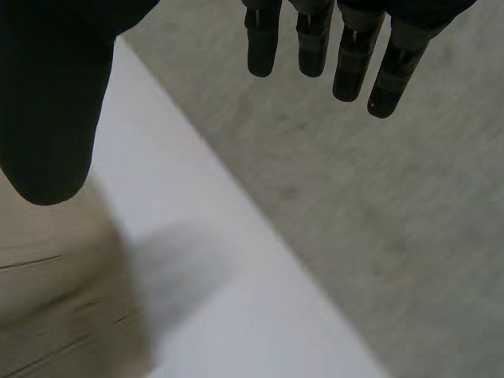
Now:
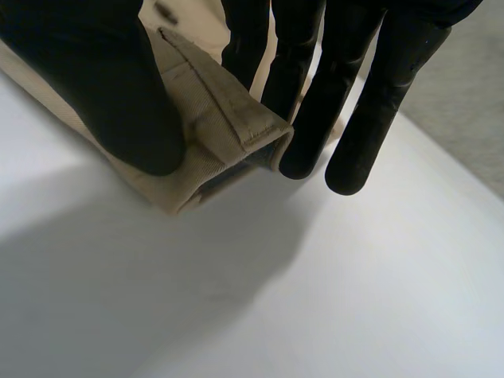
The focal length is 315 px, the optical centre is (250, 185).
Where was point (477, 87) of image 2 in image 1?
[355, 246]
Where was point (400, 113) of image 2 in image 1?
[290, 254]
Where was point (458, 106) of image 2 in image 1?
[339, 259]
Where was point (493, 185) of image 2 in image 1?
[364, 338]
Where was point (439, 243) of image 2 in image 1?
out of view
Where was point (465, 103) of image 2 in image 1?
[345, 258]
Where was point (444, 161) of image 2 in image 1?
[324, 309]
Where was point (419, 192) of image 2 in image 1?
[288, 352]
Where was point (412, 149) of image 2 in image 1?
[293, 297]
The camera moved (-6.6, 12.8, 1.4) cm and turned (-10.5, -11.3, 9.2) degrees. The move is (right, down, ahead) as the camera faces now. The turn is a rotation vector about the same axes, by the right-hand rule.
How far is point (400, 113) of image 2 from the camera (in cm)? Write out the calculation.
Same point in image 1: (290, 254)
Lens distortion: small
Corrected for the turn = (290, 254) rotated by (10.5, 11.3, -9.2) degrees = (360, 185)
Disparity in y = 185 - 113 = 72 px
Pixels from centre = 185 - 185 = 0 px
Depth = (focal length * move down - pixels from centre * move ahead) / disparity = (315 * 12.8 - 0 * 1.4) / 72 = (4032 - 0) / 72 = 4032 / 72 = 56.0 cm
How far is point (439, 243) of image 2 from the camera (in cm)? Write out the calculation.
Same point in image 1: out of view, so can't triangulate
Depth ~ 40.2 cm
